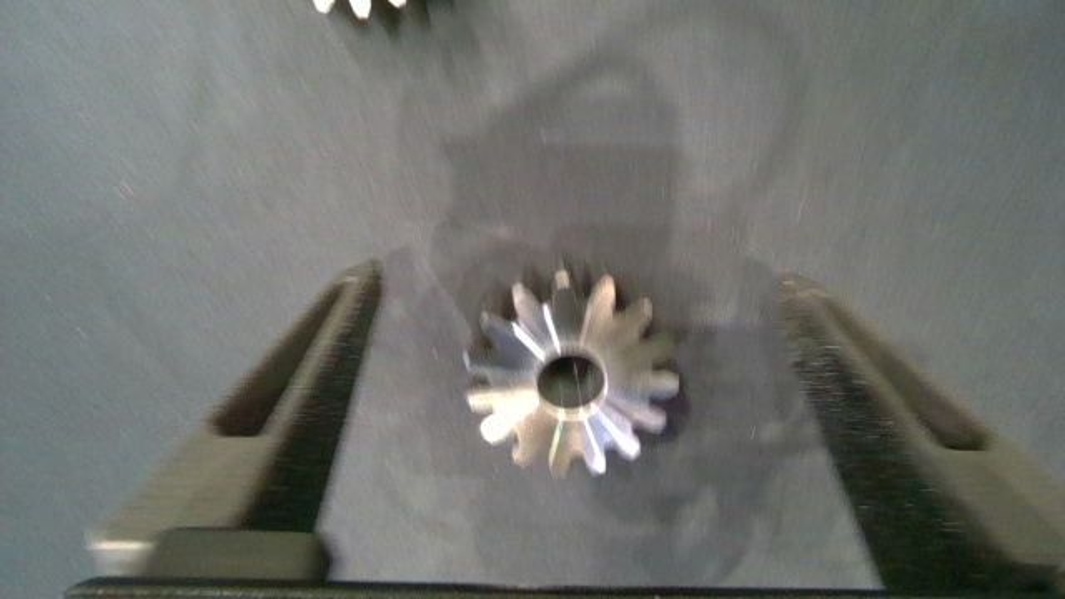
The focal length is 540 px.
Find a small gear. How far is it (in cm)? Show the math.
Pixel: (568, 380)
Edge pixels: (483, 412), (660, 334)
Size in the image = sqrt((660 - 483)^2 + (412 - 334)^2) = 193 px
True size: about 5.4 cm
Depth = focal length * true size / size in the image = 540 * 5.4 / 193 = 15.1 cm
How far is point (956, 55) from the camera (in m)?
0.134
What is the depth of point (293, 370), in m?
0.090
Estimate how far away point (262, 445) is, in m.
0.074
